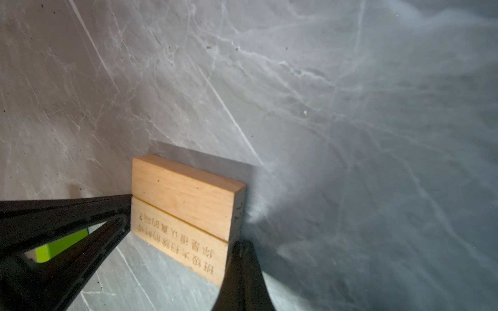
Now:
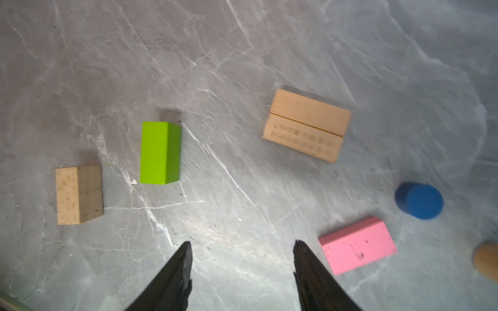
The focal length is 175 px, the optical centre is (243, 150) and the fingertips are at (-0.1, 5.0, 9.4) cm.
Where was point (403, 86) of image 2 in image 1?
[357, 109]
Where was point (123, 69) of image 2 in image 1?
[41, 143]
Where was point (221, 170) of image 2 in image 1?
[121, 260]
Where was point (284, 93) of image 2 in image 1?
[141, 166]
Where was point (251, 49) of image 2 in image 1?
[118, 95]
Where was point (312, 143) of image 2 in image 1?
[185, 249]
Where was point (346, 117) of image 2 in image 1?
[227, 205]
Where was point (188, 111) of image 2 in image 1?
[85, 187]
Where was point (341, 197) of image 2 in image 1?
out of view
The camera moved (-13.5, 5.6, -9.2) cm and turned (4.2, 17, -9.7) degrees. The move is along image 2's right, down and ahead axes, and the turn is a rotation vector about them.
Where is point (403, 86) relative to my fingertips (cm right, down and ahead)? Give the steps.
In image 1: (357, 109)
Lens distortion: small
Without the rotation = (357, 109) rotated by (-4.2, -17, 9.7) degrees = (296, 140)
Disparity in x = 296 - 403 = -107 px
Pixels from centre = 296 - 243 = 53 px
Depth = (focal length · move right - pixels from centre · move ahead) / disparity = (175 · (-13.5) - 53 · (-9.2)) / (-107) = (-2362.5 - (-487.6)) / (-107) = -1874.9 / (-107) = 17.5 cm
Right of the camera ≈ 16.1 cm
Down from the camera ≈ -6.1 cm
Offset = (right, down, depth) - fingertips = (16.1, -6.1, 17.5) - (-0.1, 5.0, 9.4) = (16.2, -11.1, 8.1) cm
Between the fingers? no
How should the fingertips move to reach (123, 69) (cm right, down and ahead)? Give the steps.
In image 1: (41, 143)
Lens distortion: small
Without the rotation = (41, 143) rotated by (-4.2, -17, 9.7) degrees = (-140, 95)
Disparity in x = -140 - 123 = -263 px
Pixels from centre = -140 - 243 = -383 px
Depth = (focal length · move right - pixels from centre · move ahead) / disparity = (175 · (-13.5) - (-383) · (-9.2)) / (-263) = (-2362.5 - 3523.6) / (-263) = -5886.1 / (-263) = 22.4 cm
Right of the camera ≈ -15.5 cm
Down from the camera ≈ -9.8 cm
Offset = (right, down, depth) - fingertips = (-15.5, -9.8, 22.4) - (-0.1, 5.0, 9.4) = (-15.4, -14.8, 13.0) cm
Between the fingers? no
